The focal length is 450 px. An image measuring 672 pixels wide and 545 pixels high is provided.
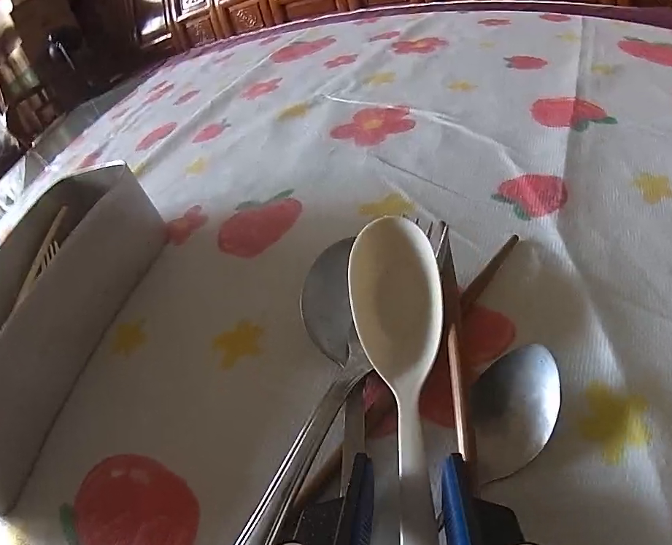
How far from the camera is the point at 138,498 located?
0.149 m

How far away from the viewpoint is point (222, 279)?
0.724ft

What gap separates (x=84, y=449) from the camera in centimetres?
17.6

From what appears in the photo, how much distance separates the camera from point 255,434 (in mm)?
153

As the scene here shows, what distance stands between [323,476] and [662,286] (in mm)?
146

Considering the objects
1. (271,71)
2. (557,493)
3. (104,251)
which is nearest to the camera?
(557,493)

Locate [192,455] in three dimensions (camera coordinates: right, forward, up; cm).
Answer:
(-5.7, 15.5, -6.6)

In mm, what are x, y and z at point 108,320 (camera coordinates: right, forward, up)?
(-128, 228, -21)

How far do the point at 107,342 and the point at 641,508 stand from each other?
0.821 feet

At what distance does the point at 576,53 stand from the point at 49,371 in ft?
1.433

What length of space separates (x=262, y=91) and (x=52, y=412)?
13.13 inches

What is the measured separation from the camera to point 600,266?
157mm

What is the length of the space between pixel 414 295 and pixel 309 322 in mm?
45

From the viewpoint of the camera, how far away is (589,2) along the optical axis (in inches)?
31.80

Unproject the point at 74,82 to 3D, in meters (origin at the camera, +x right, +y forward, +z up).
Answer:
(-1.097, 1.516, 0.832)

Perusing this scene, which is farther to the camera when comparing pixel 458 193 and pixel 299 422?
pixel 458 193

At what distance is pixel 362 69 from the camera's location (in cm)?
37.5

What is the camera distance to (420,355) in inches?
5.56

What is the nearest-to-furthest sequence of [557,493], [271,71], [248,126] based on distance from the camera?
[557,493]
[248,126]
[271,71]

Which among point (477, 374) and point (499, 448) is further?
point (477, 374)

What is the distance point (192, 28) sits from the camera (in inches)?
55.83

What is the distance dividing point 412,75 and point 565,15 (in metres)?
0.245

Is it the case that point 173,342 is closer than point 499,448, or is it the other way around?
point 499,448
